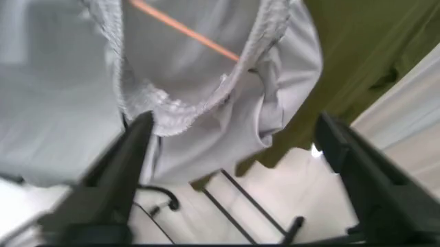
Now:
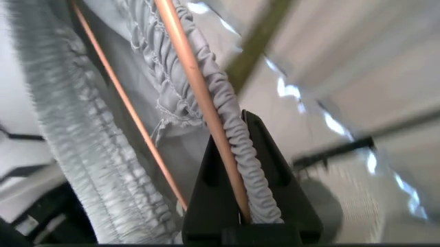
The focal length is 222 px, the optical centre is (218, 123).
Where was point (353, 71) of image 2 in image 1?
[399, 135]
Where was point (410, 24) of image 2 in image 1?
out of view
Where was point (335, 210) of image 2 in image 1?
out of view
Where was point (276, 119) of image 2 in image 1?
[312, 181]
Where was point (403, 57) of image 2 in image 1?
out of view
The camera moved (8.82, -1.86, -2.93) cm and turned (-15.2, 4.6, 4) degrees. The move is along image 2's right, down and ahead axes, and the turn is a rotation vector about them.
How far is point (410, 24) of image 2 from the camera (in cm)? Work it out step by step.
Match in image 1: out of view, so can't triangulate
Depth by eye ≈ 84.4 cm
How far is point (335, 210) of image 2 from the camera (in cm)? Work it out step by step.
Match in image 1: out of view, so can't triangulate
Depth by eye ≈ 97.0 cm
